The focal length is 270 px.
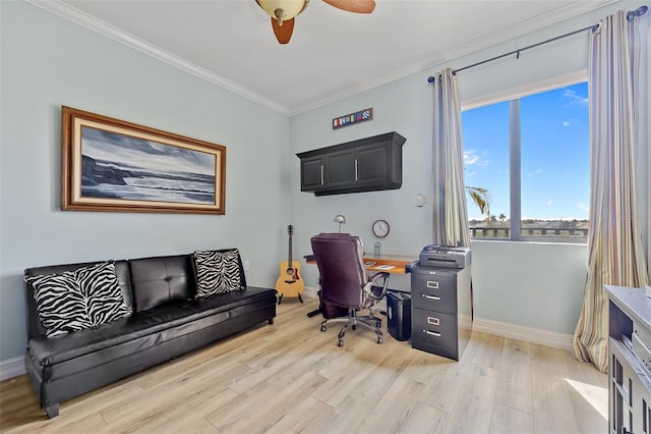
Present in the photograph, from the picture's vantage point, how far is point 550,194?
249 centimetres

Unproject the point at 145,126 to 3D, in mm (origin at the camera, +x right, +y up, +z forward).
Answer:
(-1809, 907, 2699)

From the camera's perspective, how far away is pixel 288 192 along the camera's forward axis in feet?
14.3

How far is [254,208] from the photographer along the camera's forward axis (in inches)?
150

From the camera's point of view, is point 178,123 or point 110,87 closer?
point 110,87

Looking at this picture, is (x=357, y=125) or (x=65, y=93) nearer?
(x=65, y=93)

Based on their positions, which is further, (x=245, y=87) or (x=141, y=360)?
(x=245, y=87)

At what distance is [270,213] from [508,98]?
3175 millimetres

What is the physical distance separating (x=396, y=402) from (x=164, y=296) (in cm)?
216

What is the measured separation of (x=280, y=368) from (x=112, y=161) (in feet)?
7.78

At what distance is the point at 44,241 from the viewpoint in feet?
7.02

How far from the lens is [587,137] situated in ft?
7.59

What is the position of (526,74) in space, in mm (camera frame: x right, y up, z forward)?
(1881, 1328, 2508)

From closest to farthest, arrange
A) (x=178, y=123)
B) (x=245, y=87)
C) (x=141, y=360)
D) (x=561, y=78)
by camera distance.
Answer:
1. (x=141, y=360)
2. (x=561, y=78)
3. (x=178, y=123)
4. (x=245, y=87)

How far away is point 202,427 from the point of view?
1497 millimetres

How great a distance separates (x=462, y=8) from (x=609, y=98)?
4.47ft

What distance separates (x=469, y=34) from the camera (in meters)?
2.62

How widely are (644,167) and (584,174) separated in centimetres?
35

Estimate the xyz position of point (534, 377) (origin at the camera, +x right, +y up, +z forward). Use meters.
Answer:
(1.49, -1.15, 1.92)

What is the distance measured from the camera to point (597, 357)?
2.02 metres

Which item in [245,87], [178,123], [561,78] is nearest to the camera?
[561,78]

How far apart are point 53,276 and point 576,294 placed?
13.5 ft

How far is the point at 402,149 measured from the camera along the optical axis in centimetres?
324
